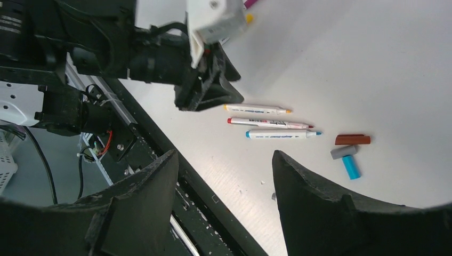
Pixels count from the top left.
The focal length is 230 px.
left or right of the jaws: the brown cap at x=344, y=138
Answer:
right
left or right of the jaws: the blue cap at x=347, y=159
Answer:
right
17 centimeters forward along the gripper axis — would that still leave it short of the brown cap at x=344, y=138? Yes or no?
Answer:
No
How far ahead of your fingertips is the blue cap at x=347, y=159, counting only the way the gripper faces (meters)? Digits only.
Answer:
0.075
